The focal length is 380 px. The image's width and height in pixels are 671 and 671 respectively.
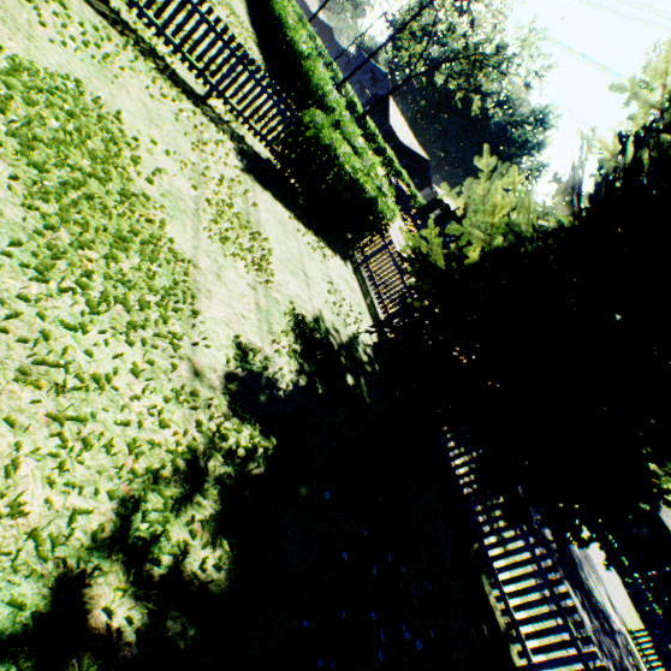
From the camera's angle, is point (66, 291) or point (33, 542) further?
point (66, 291)

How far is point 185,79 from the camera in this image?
8.13m

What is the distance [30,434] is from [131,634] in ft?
4.56

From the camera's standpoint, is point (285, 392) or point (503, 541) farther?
point (503, 541)

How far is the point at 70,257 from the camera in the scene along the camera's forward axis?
11.1ft

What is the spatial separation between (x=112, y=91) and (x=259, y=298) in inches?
143

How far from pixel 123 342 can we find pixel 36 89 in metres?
3.17

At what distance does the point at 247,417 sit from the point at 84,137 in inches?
147

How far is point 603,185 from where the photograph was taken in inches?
268

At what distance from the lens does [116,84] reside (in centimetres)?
562

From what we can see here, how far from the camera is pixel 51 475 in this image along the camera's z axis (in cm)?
244

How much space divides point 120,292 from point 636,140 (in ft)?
26.0

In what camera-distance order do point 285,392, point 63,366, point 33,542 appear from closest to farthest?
point 33,542 < point 63,366 < point 285,392

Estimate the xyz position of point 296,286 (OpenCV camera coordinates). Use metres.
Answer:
(-0.75, -0.94, 7.26)

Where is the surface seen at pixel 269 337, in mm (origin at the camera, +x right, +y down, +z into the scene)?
(-935, 14, 5445)

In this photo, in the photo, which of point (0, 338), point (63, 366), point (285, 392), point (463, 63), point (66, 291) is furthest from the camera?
point (463, 63)

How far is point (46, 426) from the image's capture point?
260 cm

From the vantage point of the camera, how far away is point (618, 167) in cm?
631

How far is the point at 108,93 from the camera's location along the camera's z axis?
17.5 ft

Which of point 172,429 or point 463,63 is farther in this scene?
point 463,63

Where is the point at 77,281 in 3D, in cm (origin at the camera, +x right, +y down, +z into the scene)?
(-225, -47, 332)

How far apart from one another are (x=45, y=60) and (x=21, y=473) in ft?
16.3

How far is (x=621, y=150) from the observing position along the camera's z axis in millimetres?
6154
